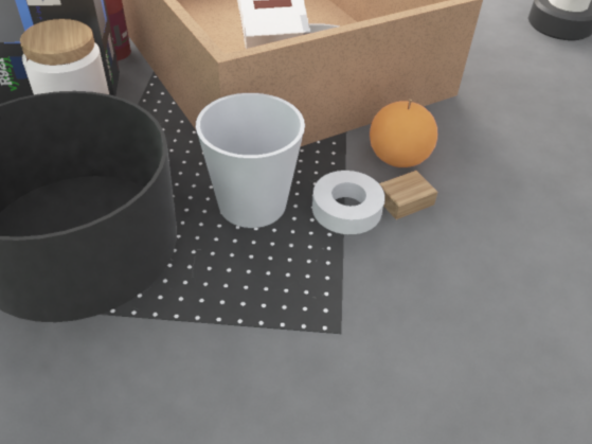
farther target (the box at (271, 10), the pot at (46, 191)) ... the box
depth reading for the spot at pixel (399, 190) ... 0.538 m
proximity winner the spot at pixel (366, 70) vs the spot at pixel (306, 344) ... the spot at pixel (306, 344)
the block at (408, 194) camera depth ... 0.534 m
